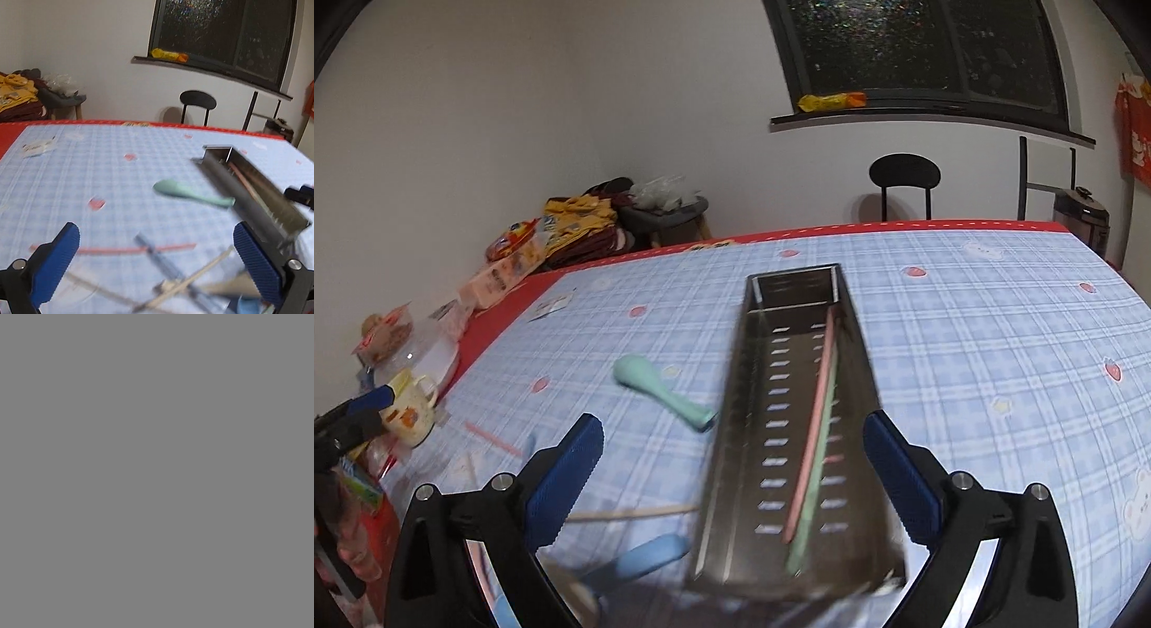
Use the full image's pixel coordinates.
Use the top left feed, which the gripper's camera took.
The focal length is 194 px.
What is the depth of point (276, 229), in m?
0.255
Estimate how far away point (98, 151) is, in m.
0.431
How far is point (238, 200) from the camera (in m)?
0.348
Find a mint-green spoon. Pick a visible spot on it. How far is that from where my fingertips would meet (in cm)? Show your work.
Where the fingertips would meet: pixel (156, 221), depth: about 13.1 cm
Mint-green spoon: pixel (188, 190), depth: about 34.2 cm
Forward = object depth - fingertip depth = 34.2 - 13.1 = 21.1 cm
Right of the fingertips: about 5.7 cm
Down from the fingertips: about 0.1 cm
Total distance = sqrt(forward^2 + right^2 + down^2) = sqrt(21.1^2 + 5.7^2 + 0.1^2) = 21.9 cm
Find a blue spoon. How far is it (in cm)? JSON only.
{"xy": [248, 312], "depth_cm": 16.2}
